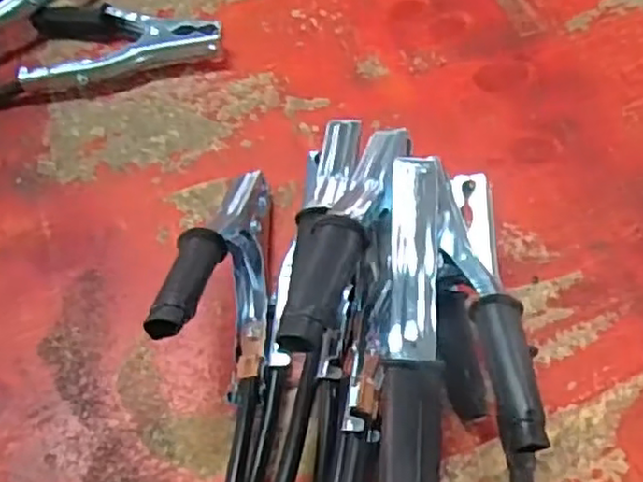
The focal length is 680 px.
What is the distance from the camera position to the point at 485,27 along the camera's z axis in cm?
49.4

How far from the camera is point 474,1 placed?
1.674 feet

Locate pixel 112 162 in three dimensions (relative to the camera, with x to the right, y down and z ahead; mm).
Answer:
(-135, -51, 437)

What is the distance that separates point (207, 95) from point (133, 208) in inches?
4.06

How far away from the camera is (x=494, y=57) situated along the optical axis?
0.48m

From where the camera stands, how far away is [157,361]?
1.171 ft

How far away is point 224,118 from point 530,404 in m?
0.28

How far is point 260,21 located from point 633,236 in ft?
0.98

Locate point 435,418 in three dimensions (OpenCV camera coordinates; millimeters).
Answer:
(40, 63, 239)

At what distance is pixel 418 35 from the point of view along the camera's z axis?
49.3cm

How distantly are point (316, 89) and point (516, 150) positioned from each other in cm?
13.9

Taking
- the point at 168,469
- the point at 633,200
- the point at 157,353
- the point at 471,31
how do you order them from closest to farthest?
the point at 168,469 → the point at 157,353 → the point at 633,200 → the point at 471,31

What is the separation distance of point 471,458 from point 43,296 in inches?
9.80

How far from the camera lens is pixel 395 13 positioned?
0.51m

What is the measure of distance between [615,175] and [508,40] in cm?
13.4

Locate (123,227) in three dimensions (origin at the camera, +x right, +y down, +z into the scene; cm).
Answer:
(-11.9, -0.8, 40.7)

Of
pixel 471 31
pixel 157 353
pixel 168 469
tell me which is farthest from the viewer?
pixel 471 31

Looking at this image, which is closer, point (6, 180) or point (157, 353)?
point (157, 353)

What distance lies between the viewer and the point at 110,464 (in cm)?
32.8

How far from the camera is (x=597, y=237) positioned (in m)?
0.39

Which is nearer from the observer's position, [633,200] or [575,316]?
[575,316]

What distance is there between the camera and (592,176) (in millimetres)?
413

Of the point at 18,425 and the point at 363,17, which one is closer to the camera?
the point at 18,425
